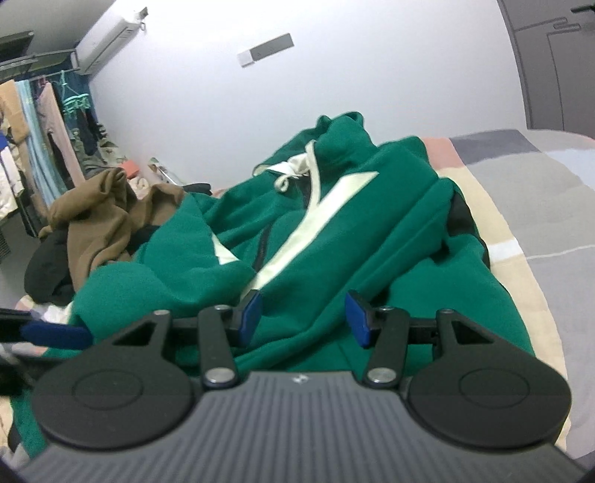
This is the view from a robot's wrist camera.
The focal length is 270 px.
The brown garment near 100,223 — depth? 532mm
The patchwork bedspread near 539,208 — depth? 234mm
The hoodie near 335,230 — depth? 230mm
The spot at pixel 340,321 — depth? 186mm
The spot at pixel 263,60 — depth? 1374mm
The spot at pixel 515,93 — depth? 1052mm
